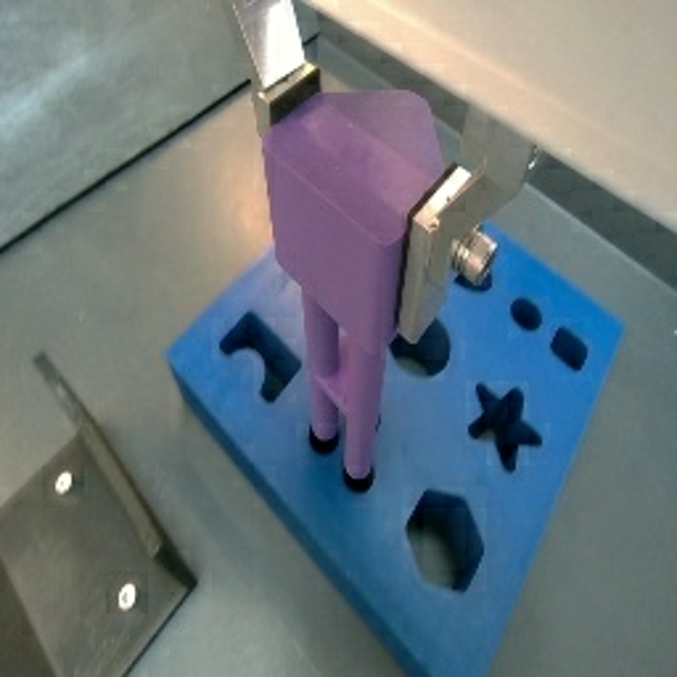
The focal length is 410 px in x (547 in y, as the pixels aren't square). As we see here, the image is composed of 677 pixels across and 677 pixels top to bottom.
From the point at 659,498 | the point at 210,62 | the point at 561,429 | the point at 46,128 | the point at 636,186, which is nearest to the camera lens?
the point at 636,186

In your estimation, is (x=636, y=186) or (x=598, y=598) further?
(x=598, y=598)

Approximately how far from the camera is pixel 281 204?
0.436ft

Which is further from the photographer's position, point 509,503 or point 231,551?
point 231,551

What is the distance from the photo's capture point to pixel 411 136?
0.415 feet

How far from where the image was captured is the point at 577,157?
70 mm

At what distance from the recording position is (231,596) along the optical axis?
25.3cm

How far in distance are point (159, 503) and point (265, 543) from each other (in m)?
0.075

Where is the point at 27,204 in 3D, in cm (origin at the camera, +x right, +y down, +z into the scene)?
(-27.1, -8.9, 36.5)

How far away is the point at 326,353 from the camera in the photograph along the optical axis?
178 mm

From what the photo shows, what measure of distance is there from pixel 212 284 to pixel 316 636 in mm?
220

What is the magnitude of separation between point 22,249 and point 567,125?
1.407 feet

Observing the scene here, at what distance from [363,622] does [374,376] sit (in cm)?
14.7

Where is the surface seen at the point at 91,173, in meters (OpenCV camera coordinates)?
(-0.229, -0.118, 0.390)

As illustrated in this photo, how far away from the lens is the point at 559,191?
40.0cm

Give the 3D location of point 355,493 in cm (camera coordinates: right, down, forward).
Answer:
(1.4, 6.6, 23.4)

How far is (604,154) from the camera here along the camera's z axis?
67 mm

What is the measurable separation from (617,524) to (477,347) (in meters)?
0.134

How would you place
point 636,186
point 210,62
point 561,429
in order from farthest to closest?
point 210,62, point 561,429, point 636,186

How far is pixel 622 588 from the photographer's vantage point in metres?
0.264

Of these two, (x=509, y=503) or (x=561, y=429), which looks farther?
(x=561, y=429)

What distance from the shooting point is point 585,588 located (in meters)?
0.263

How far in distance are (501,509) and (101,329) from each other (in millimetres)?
307
